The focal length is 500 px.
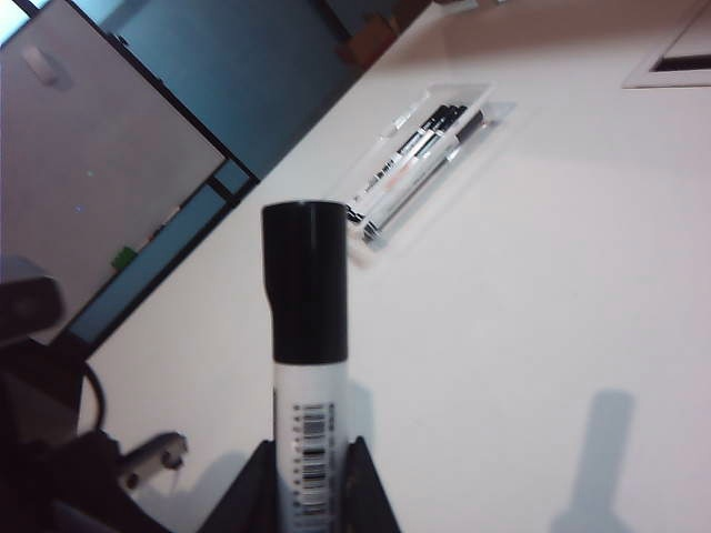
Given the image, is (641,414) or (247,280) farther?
(247,280)

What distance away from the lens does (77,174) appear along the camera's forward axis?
2.06 m

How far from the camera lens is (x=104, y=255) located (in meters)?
2.21

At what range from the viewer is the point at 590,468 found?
20.1 cm

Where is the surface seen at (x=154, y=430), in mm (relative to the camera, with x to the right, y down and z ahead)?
(-189, 151, 463)

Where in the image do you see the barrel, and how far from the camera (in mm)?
[306, 366], 95 mm

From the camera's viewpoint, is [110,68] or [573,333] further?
[110,68]

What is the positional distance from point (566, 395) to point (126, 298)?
274.8 cm

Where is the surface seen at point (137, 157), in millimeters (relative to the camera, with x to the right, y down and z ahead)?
(-950, -456, 2146)

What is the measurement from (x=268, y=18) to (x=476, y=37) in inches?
94.99

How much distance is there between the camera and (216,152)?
7.522 ft

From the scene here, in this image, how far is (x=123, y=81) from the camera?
2.04 meters

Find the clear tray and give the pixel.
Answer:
(391, 211)

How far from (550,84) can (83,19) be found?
6.857ft

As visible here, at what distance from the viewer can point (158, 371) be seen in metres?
0.55

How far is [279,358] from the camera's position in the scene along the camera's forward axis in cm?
9.7

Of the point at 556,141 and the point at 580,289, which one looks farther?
the point at 556,141

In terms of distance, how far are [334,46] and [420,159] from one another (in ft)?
8.87

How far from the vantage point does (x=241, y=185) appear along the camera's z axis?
274.0cm
